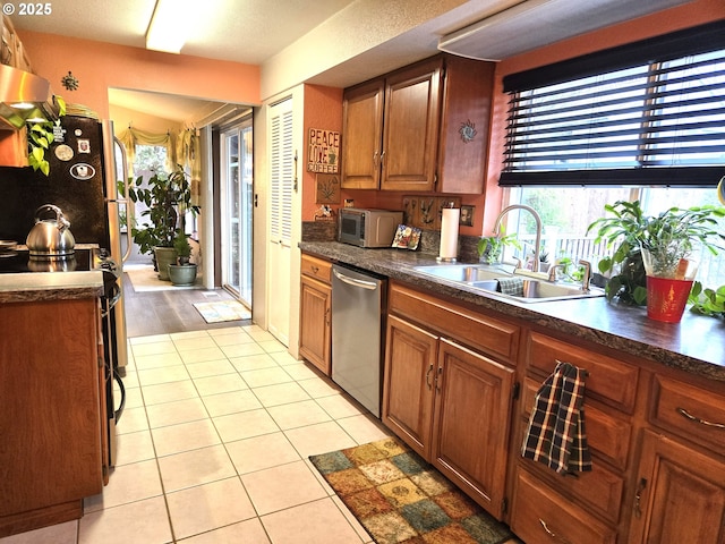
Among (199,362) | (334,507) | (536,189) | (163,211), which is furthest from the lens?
(163,211)

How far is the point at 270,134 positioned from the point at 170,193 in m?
3.14

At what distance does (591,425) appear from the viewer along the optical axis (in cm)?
146

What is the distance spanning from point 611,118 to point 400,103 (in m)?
1.23

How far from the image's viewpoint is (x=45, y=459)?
1.81m

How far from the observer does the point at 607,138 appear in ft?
7.04

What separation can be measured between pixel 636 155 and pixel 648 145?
0.20ft

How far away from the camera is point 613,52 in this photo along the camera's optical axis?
2.05 metres

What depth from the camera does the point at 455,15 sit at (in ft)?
6.69

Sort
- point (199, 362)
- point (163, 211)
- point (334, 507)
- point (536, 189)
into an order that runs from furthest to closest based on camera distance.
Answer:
point (163, 211), point (199, 362), point (536, 189), point (334, 507)

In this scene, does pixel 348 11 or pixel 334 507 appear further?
pixel 348 11

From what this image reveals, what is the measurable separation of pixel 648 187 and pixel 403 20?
4.46 feet

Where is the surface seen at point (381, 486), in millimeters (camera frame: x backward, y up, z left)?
(-2127, -972, -85)

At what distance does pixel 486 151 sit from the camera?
2713mm

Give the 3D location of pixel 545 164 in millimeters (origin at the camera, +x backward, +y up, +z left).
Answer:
(-2459, 560, -958)

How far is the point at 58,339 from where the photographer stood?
1770 millimetres

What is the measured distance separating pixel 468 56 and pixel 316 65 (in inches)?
44.9

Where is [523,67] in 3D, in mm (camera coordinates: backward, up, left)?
(-2506, 1091, -861)

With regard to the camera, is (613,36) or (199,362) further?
(199,362)

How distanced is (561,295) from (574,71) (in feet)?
3.49

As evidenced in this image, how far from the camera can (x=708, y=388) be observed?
1.17 metres

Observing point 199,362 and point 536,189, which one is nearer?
point 536,189

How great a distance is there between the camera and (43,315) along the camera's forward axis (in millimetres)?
1736
